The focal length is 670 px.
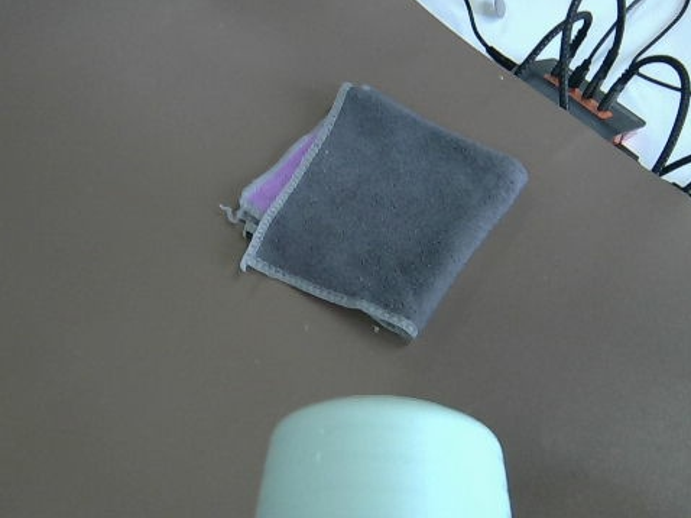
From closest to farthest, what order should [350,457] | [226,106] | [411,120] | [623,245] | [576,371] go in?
1. [350,457]
2. [576,371]
3. [623,245]
4. [411,120]
5. [226,106]

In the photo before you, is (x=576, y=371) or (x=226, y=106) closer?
(x=576, y=371)

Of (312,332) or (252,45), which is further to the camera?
(252,45)

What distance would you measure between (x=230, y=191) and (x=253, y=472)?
0.545 feet

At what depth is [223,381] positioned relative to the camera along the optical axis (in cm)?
34.3

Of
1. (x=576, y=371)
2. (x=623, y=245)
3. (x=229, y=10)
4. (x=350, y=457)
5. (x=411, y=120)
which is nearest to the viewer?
(x=350, y=457)

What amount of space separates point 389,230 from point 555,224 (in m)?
0.092

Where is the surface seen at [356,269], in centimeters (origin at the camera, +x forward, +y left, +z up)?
(35.9, -0.6, -0.6)

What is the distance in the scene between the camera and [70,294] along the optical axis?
372 millimetres

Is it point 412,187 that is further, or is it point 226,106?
point 226,106

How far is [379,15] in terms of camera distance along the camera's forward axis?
1.503 feet

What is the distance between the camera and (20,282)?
377 millimetres

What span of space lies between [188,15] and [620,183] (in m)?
0.307

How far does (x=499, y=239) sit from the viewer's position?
0.373 metres

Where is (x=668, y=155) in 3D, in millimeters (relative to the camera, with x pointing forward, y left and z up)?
(461, -216, 69)

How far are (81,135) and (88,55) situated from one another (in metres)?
0.069

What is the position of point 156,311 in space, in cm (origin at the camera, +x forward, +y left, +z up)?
(36.4, 10.4, -2.9)

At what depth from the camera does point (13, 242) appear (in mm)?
391

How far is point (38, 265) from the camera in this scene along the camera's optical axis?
38.3 cm

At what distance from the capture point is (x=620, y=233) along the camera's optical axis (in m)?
0.372

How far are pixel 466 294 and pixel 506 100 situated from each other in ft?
0.440

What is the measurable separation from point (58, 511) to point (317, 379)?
14.2 centimetres

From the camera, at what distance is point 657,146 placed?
50.8 cm
